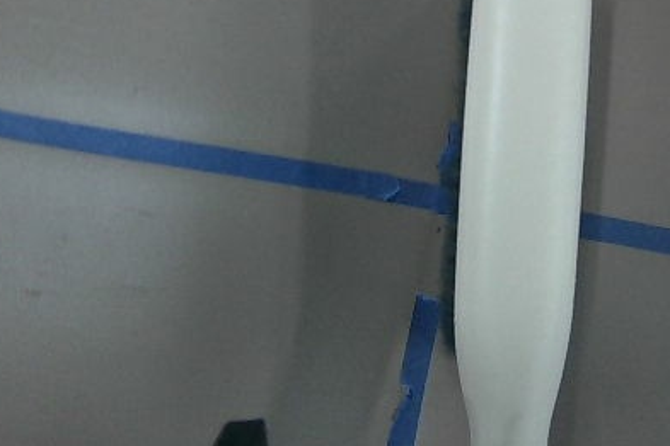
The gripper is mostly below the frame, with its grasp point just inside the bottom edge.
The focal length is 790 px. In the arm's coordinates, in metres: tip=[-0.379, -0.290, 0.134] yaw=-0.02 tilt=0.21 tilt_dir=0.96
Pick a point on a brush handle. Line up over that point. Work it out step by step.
Brush handle: pixel (519, 206)
Where the gripper would land: (437, 331)
Gap right in the picture ≈ 0.020 m
Gap up in the picture ≈ 0.046 m
Picture right, in the arm's axes = (cos(yaw), sin(yaw)) = (cos(-0.02), sin(-0.02)) = (1.000, -0.020)
Picture up, in the arm's axes = (-sin(yaw), cos(yaw)) = (0.020, 1.000)
Move = gap right · picture right + gap up · picture up = 0.020 · (1.000, -0.020) + 0.046 · (0.020, 1.000) = (0.021, 0.046) m
Target = tip + move = (-0.379, -0.290) + (0.021, 0.046) = (-0.358, -0.244) m
Length of the move = √(0.021² + 0.046²) = 0.051 m
Already lined up (within 0.02 m)? 0.051 ≥ 0.02, so no
